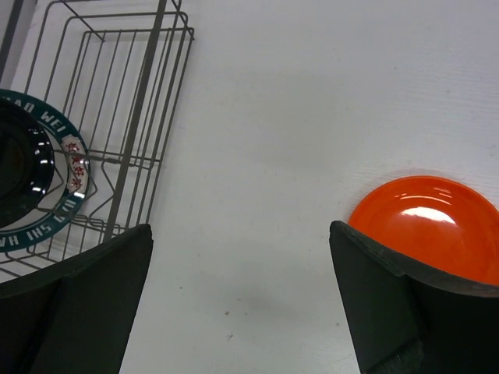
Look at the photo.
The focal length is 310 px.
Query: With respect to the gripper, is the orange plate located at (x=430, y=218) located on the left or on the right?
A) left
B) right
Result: B) right
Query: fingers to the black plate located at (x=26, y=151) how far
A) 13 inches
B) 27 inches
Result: A) 13 inches
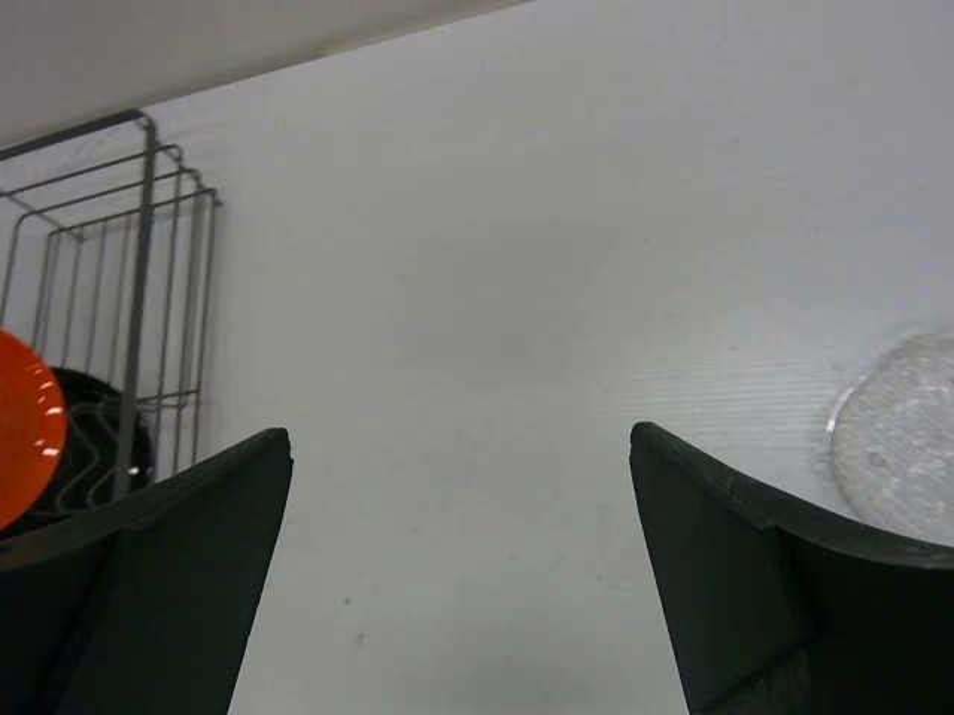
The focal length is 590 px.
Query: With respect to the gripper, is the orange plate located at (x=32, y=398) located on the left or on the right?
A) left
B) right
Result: A) left
